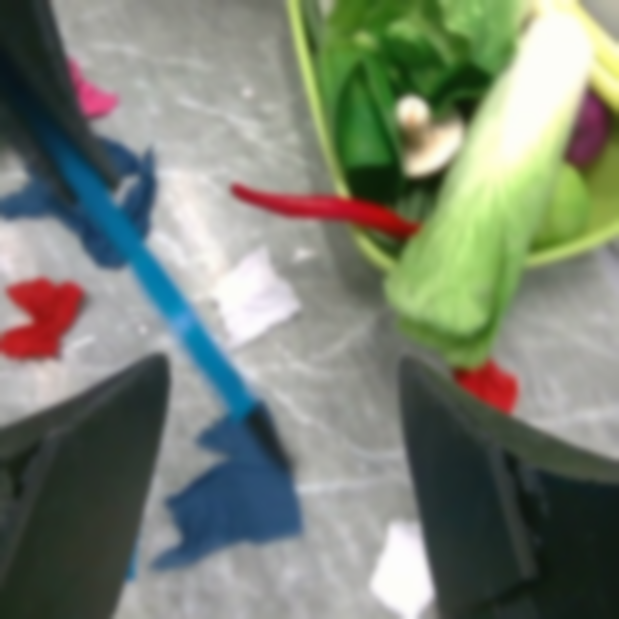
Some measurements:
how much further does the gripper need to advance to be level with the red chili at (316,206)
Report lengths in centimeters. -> About 22.0 centimeters
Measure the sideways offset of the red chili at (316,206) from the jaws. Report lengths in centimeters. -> Right by 1.6 centimeters
